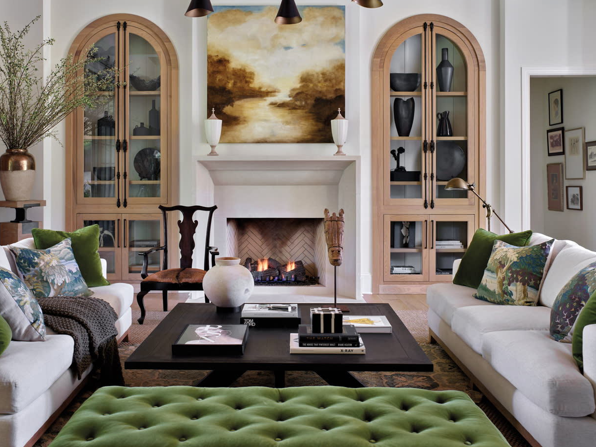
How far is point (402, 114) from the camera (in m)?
5.30
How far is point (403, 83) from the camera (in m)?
5.31
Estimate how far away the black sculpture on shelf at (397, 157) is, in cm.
534.8
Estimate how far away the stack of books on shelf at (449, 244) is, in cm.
537.5
